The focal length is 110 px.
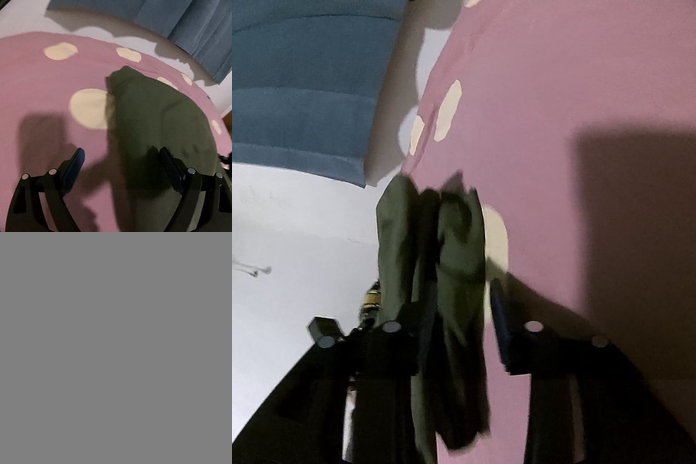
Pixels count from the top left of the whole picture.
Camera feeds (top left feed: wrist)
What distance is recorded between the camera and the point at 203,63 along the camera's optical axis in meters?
0.56

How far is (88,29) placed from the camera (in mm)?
458

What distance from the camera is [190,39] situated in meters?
0.41

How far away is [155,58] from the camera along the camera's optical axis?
45.8cm

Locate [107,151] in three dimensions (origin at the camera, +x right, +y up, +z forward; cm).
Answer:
(-1.3, -5.1, 15.1)

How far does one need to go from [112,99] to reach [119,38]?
529mm

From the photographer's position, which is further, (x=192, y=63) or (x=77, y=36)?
(x=192, y=63)

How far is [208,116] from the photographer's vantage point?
0.39 metres

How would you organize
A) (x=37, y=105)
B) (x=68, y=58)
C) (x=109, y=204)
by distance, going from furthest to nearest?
(x=68, y=58) → (x=37, y=105) → (x=109, y=204)

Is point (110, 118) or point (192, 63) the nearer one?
point (110, 118)

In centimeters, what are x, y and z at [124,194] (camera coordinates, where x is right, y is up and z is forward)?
(1.0, -10.5, 11.9)

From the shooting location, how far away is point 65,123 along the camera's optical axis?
15.2 cm

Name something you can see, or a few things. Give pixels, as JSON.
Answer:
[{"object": "green garment", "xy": [156, 125]}]

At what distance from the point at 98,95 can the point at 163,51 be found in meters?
0.66

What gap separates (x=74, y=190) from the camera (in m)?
0.10

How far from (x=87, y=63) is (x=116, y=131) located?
19.1cm

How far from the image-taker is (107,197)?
11.1 cm

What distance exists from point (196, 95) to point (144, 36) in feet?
1.49
